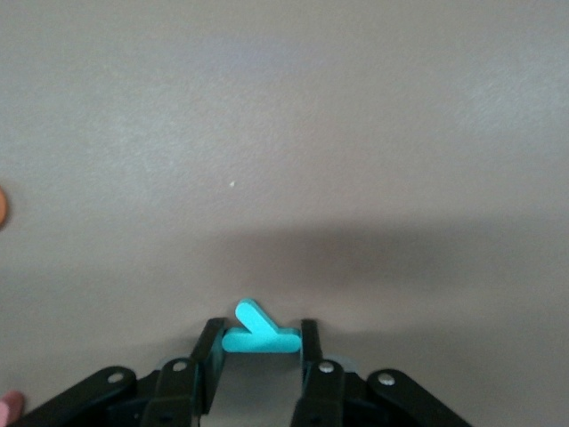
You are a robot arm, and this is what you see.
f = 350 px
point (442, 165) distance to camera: 15.3 cm
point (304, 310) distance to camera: 15.7 cm
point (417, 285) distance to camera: 15.6 cm
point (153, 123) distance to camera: 15.4 cm
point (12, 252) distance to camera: 15.7 cm
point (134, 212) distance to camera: 15.6 cm
